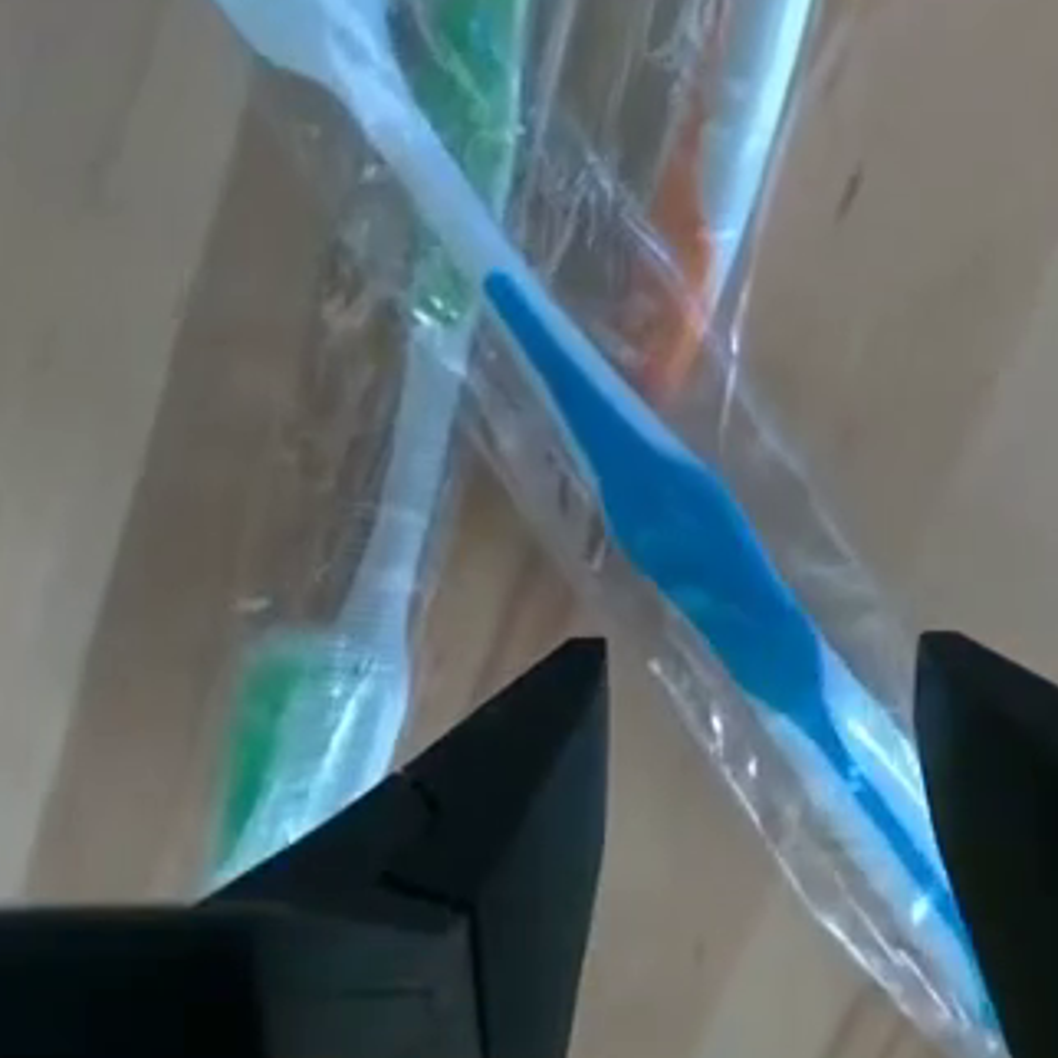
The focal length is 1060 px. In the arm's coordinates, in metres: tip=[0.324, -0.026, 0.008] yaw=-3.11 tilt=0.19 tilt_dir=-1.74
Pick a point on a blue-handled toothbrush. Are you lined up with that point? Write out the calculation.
Blue-handled toothbrush: pixel (675, 524)
Going straight down, the gripper lands at: (767, 635)
Error right in the picture ≈ -0.011 m
Error up in the picture ≈ 0.012 m
Picture right, in the arm's axes = (cos(yaw), sin(yaw)) = (cos(-3.11), sin(-3.11)) = (-1.000, -0.032)
Picture up, in the arm's axes = (-sin(yaw), cos(yaw)) = (0.032, -1.000)
Move = error right × picture right + error up × picture up = -0.011 × (-1.000, -0.032) + 0.012 × (0.032, -1.000) = (0.011, -0.012) m
Goal = tip + move = (0.324, -0.026) + (0.011, -0.012) = (0.335, -0.038) m
Distance to move = √(0.011² + (-0.012)²) = 0.016 m
Lined up (within 0.02 m)? 0.016 < 0.02, so yes
